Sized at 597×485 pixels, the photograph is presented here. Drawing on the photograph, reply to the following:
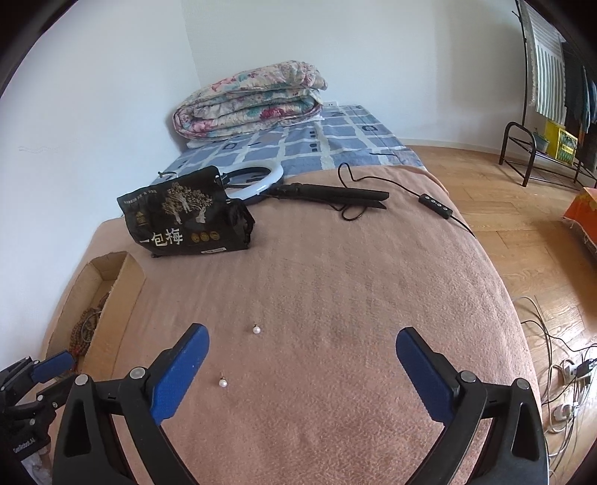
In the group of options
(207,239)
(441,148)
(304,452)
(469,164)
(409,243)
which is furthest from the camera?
(441,148)

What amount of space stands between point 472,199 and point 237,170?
106.4 cm

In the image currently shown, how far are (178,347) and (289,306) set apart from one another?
196 mm

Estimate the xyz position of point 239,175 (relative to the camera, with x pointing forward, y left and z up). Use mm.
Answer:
(591, 166, 229)

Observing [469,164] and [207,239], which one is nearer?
[207,239]

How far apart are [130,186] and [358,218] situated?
0.864 m

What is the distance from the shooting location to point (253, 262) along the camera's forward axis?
0.340 metres

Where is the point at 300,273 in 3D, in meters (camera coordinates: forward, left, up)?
(0.310, -0.001, -0.019)

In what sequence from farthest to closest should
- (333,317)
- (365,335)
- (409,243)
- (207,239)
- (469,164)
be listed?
(469,164), (207,239), (409,243), (333,317), (365,335)

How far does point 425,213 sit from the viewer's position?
14.00 inches

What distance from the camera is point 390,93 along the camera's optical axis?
113.1 cm

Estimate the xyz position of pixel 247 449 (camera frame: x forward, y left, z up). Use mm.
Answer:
(164, 51, -187)

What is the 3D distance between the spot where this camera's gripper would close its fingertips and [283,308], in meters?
0.148

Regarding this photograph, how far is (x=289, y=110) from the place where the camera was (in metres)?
0.890

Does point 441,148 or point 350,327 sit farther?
point 441,148

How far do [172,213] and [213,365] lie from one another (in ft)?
0.797

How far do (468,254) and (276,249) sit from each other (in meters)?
0.300

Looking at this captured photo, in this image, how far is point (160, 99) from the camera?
0.774 m

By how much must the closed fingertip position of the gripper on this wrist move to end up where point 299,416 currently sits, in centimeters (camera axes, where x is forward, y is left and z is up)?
(5.5, 0.2, -11.5)

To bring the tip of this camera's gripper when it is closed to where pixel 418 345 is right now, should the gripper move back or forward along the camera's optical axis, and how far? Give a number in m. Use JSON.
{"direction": "back", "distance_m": 0.045}

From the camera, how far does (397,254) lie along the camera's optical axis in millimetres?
304

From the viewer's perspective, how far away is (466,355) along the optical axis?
0.616 feet

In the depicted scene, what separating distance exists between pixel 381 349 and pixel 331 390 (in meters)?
0.067

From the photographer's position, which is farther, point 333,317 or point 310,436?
point 333,317

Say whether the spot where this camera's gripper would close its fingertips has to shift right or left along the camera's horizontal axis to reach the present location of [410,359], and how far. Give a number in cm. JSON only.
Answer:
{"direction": "right", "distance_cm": 4.8}

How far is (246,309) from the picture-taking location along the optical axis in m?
0.282

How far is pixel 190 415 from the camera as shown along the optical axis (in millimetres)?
190
